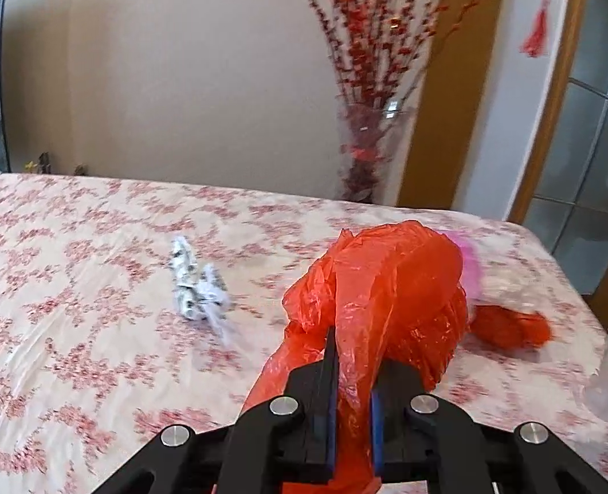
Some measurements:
1. i need the depth for the spot at (439,43)
[cm]
71.4 centimeters
2. Roughly how far is the spot at (244,193) from the spot at (439,43) in the actual scene? [cm]
61.3 centimeters
3. Please report the distance between the lens and the spot at (77,95). [cm]
85.3 centimeters
4. Say the depth of the spot at (232,289). [cm]
34.8 centimeters
5. Is the spot at (278,152) nearer than 40 centimeters to the camera or not?
nope
6. What's the depth of the spot at (255,336) in this frame? [cm]
29.9 centimeters
7. Estimate depth: the spot at (244,193). [cm]
52.9 centimeters
